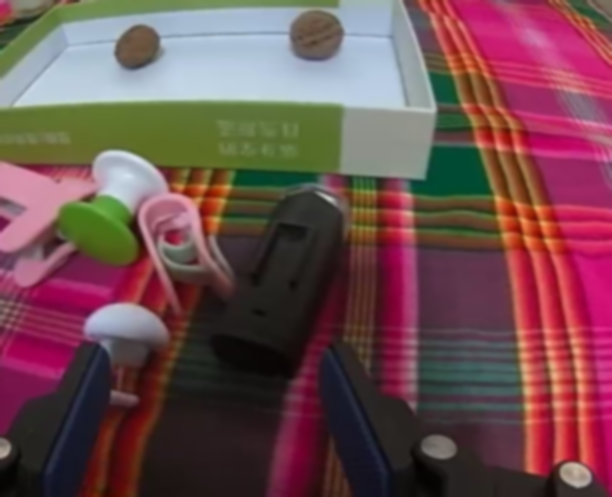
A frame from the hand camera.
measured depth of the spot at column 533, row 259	17.6 cm
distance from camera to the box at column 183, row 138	19.7 cm
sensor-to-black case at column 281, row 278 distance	14.8 cm
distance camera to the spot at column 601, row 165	21.6 cm
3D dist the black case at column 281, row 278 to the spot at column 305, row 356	2.5 cm
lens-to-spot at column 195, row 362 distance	14.9 cm
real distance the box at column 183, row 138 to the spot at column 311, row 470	14.0 cm
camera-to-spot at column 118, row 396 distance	13.2 cm
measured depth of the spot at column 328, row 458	12.9 cm
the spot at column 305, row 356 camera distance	14.7 cm
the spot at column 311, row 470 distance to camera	12.6 cm
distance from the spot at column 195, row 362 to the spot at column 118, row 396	2.7 cm
